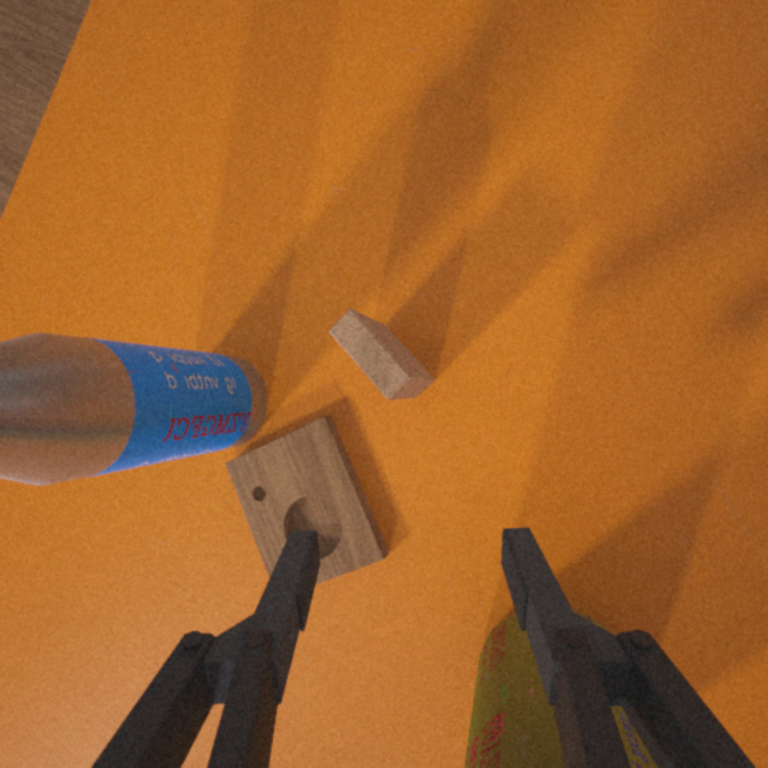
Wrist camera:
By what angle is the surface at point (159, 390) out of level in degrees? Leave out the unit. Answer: 90
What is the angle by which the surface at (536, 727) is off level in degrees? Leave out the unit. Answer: 90
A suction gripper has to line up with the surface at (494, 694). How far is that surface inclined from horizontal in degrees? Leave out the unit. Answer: 90
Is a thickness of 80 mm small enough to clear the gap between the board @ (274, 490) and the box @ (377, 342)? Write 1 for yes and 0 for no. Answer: 0
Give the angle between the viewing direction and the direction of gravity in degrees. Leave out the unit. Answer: 16
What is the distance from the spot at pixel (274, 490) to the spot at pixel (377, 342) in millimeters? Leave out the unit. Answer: 104
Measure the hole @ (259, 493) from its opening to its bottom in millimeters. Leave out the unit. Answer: 3
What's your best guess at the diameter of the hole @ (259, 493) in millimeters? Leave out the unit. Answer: 8
